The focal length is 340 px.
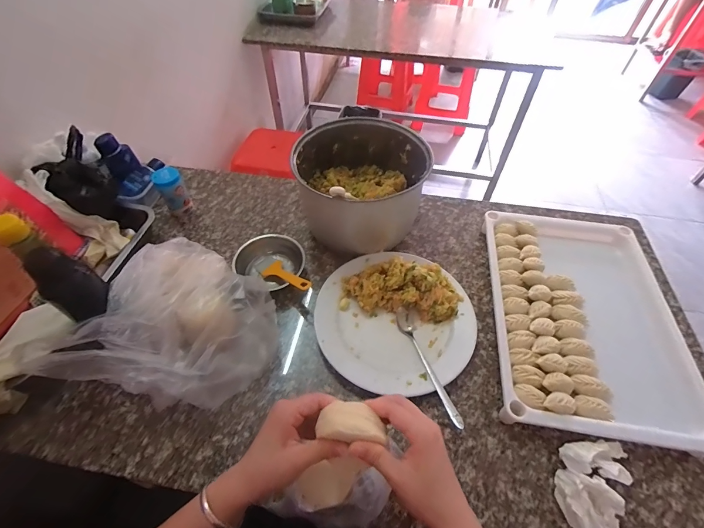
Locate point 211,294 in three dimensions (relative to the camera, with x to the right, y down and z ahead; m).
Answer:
(-0.204, 0.045, 0.491)

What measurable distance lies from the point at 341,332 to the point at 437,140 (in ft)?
6.781

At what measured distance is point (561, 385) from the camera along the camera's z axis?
1.455ft

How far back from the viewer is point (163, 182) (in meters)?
0.650

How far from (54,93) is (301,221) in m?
0.568

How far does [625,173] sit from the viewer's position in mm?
2003

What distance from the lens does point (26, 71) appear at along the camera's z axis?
618 millimetres

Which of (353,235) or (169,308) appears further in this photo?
(353,235)

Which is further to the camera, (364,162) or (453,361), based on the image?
(364,162)

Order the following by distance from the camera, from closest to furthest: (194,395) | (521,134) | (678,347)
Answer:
(194,395) → (678,347) → (521,134)

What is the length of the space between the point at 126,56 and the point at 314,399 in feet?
3.113

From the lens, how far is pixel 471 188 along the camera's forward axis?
1882 mm

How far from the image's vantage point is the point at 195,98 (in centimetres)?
111.7

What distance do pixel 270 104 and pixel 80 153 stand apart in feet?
3.324

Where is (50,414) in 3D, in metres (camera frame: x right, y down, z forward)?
(-0.418, 0.209, 0.470)

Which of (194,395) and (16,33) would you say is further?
(16,33)

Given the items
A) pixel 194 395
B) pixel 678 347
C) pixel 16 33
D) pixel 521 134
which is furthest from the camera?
pixel 521 134

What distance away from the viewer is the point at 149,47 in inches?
34.72

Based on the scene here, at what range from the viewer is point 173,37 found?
0.945m

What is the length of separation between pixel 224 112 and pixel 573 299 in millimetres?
1254

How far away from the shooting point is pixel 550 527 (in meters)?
0.389

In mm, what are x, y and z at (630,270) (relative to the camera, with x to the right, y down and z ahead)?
(480, 11, 582)

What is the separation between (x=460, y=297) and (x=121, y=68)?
3.121ft
